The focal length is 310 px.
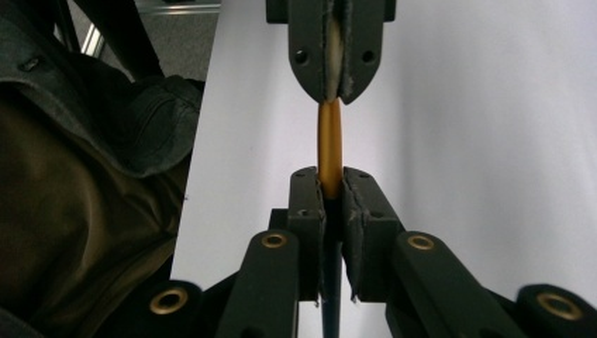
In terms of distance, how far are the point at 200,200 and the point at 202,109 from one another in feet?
0.237

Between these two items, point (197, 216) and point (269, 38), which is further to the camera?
point (269, 38)

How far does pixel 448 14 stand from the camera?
0.240 metres

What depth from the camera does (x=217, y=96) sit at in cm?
23.7

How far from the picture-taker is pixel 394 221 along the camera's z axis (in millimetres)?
73

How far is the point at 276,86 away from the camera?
0.770ft

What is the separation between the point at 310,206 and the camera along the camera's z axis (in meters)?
0.082

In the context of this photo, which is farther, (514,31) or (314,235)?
(514,31)

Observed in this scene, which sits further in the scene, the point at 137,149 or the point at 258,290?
the point at 137,149

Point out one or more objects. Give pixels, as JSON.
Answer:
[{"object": "thin rod", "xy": [331, 145]}]

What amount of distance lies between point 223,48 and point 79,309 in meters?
0.265

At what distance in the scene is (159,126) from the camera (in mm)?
302

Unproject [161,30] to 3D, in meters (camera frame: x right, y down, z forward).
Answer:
(-0.459, -0.472, 1.025)

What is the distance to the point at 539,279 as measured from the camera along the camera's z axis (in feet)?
0.563

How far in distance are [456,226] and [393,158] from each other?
5.7 cm

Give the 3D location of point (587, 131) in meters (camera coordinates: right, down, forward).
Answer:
(0.188, -0.025, 0.197)

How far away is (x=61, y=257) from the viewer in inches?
10.42

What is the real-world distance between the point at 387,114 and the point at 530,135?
9.3 centimetres
